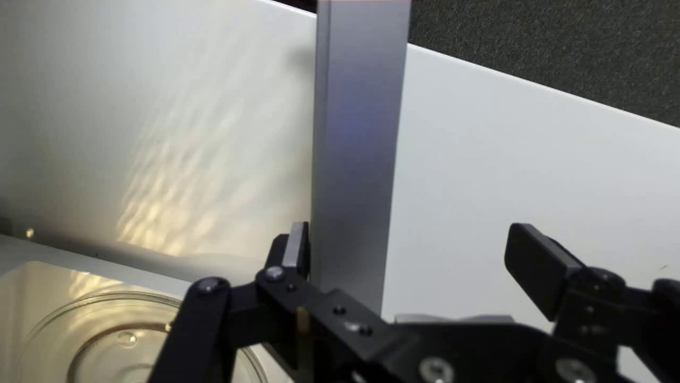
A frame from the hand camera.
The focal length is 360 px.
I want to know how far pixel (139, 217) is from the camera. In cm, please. 39.1 cm
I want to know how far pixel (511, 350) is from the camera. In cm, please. 8.1 cm
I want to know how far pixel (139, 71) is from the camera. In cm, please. 35.1 cm
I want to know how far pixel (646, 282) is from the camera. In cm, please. 42.9 cm
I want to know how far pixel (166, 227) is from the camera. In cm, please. 39.5 cm
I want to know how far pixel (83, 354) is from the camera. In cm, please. 39.0 cm
